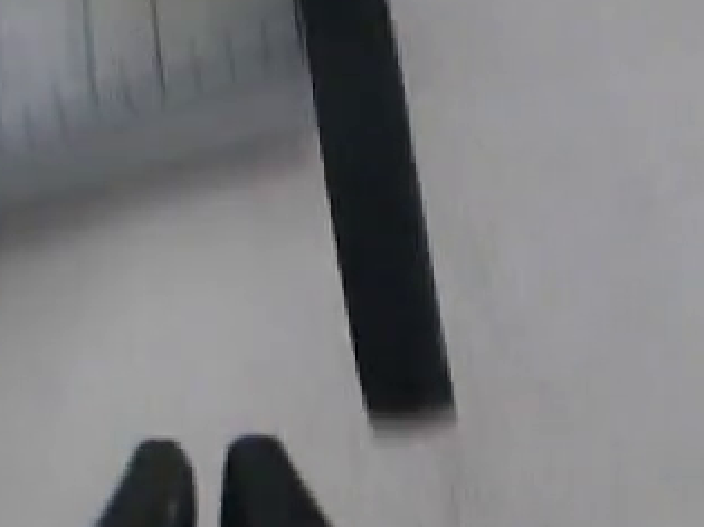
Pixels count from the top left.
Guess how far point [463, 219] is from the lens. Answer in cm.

~28.1 cm.

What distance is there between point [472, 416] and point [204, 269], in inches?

~3.1 in.

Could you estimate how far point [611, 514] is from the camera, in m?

~0.254 m.

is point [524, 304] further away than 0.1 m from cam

Yes.

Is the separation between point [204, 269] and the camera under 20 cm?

No.

